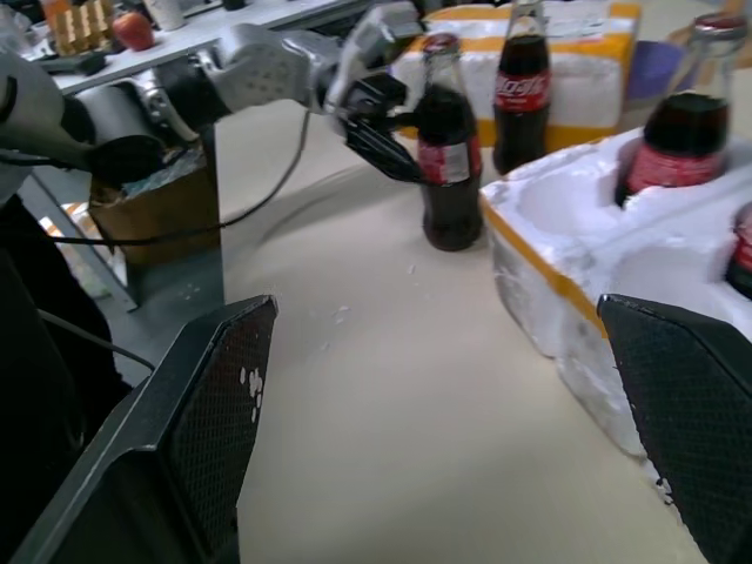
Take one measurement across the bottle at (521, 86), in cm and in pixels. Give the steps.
Physical size ≈ 4.9 cm
Opposite edges: (496, 85), (550, 89)
Size in the image = √((550 − 496)² + (89 − 85)²) = 54 px
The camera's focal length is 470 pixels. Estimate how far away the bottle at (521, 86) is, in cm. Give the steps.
Depth = focal length × physical size ÷ size in the image = 470 × 4.9 ÷ 54 = 42.6 cm
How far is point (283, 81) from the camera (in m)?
0.423
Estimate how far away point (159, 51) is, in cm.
107.6
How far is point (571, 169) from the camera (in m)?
0.334
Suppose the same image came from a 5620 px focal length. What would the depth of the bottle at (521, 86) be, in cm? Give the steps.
Depth = focal length × physical size ÷ size in the image = 5620 × 4.9 ÷ 54 = 510.0 cm
